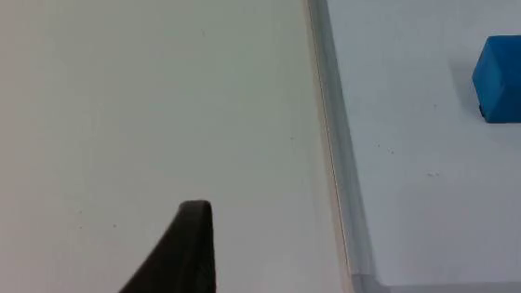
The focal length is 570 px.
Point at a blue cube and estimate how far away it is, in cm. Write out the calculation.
Location: (497, 78)
Endpoints: (496, 35), (496, 123)
Size in pixels = 123 - 35 = 88 px
Real size: about 6.7 cm
Depth = focal length * real size / size in pixels = 570 * 6.7 / 88 = 43.4 cm
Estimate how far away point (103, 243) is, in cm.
39.8
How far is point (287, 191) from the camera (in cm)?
42.1
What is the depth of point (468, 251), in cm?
38.7
